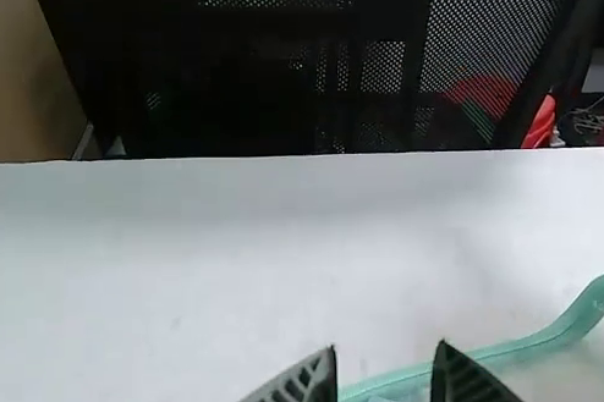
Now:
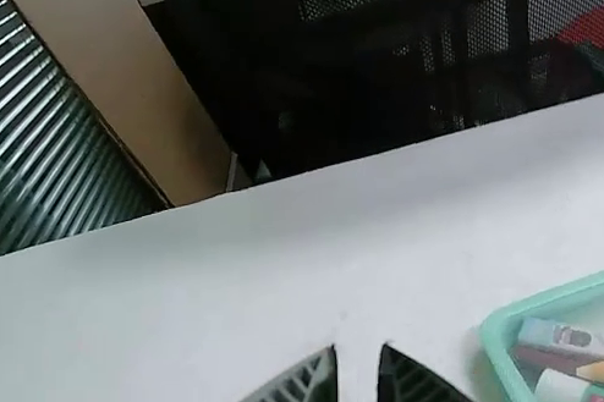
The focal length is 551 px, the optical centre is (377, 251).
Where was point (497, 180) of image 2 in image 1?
[368, 210]
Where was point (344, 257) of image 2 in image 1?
[193, 257]
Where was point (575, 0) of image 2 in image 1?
[466, 64]
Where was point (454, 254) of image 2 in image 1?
[312, 275]
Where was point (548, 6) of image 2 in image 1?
[442, 62]
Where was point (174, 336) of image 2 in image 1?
out of view
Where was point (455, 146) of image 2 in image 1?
[333, 168]
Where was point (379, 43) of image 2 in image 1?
[276, 51]
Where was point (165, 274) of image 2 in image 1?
out of view
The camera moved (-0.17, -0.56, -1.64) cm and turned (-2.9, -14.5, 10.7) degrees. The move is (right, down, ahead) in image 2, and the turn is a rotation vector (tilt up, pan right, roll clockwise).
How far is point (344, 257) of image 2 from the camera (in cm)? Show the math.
Same point in image 1: (193, 257)
Lens distortion: small
With the camera's turn undone = (193, 257) rotated by (2.9, 14.5, -10.7) degrees = (340, 249)
Parallax in y = 249 − 257 = -8 px, too small to triangulate
Estimated depth ≈ 39.5 cm
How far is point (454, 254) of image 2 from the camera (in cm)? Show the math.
Same point in image 1: (312, 275)
Lens distortion: small
With the camera's turn undone = (312, 275) rotated by (2.9, 14.5, -10.7) degrees = (454, 246)
Parallax in y = 246 − 254 = -8 px, too small to triangulate
Estimated depth ≈ 36.3 cm
